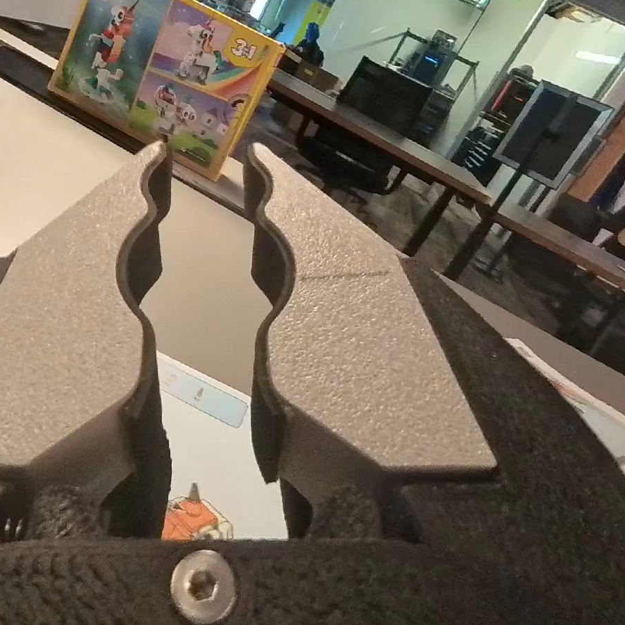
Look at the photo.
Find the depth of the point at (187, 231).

0.391 m, roughly.

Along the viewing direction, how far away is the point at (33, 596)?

It's roughly 0.052 m from the lens.

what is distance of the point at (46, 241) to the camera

It's roughly 0.092 m from the lens.

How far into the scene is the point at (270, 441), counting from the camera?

About 0.082 m from the camera.

